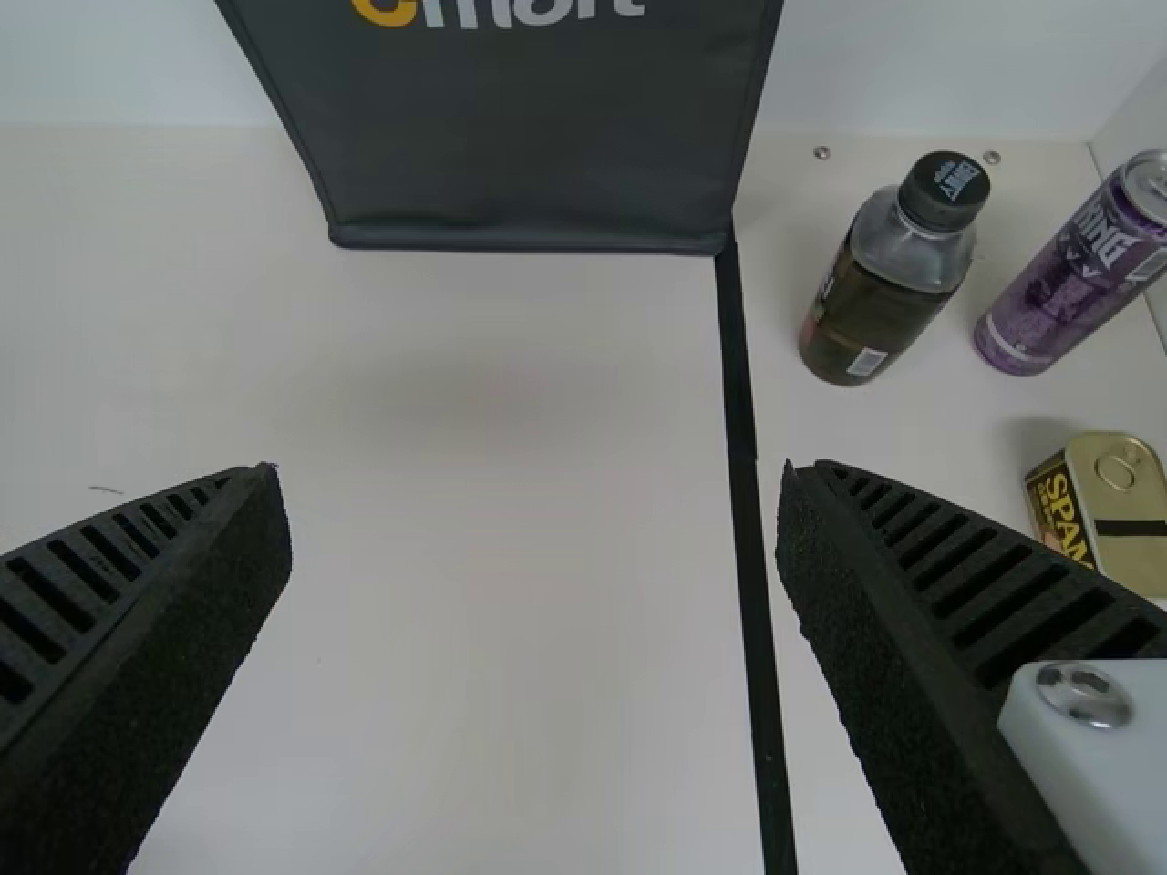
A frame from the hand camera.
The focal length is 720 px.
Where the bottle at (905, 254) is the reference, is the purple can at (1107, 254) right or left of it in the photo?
right
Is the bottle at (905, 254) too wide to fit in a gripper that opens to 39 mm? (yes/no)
yes
